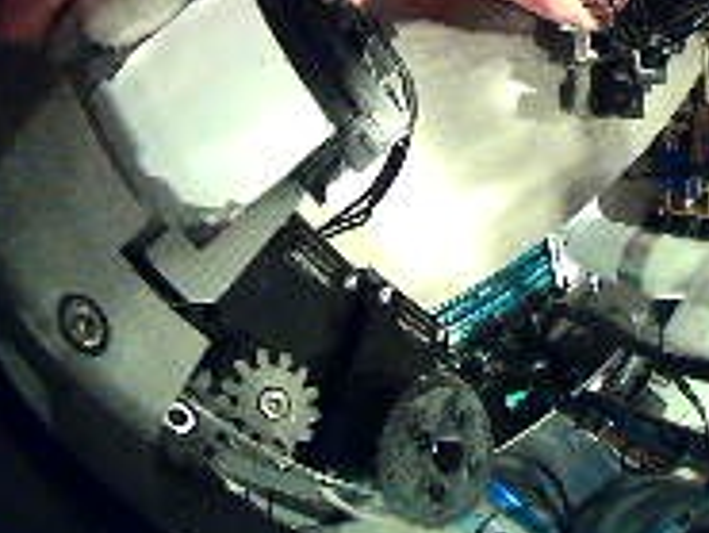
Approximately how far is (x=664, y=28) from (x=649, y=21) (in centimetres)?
1.6

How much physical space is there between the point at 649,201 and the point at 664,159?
1.142ft

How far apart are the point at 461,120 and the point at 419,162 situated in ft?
0.189

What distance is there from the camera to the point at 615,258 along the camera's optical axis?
0.344 metres

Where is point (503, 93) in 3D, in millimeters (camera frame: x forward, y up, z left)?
(225, 158, -145)

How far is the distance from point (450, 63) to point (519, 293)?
40.4 centimetres

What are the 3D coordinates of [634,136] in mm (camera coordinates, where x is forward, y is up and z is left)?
(287, 141, -422)

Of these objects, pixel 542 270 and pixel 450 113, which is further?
pixel 542 270

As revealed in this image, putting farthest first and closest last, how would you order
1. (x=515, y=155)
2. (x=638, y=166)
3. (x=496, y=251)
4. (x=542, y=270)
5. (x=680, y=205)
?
(x=680, y=205) > (x=638, y=166) > (x=542, y=270) > (x=496, y=251) > (x=515, y=155)

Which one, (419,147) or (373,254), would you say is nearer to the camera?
(419,147)

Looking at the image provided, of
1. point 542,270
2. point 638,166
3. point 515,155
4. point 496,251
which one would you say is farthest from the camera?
point 638,166

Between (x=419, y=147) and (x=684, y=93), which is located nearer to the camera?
(x=419, y=147)

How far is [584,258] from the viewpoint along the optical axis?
15.86 inches

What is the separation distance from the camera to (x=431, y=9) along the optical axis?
0.580 ft

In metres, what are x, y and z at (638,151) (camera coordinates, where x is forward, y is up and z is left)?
(0.303, 0.120, -0.440)

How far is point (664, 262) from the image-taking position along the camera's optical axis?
273mm

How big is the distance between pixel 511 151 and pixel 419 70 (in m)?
0.133

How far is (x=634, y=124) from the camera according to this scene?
0.277 meters

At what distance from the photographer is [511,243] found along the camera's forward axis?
1.023ft

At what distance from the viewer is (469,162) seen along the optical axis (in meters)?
0.255

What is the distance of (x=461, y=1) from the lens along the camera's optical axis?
0.174 m

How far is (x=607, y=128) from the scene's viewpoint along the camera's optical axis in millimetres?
269

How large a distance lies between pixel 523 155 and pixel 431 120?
11.8 centimetres
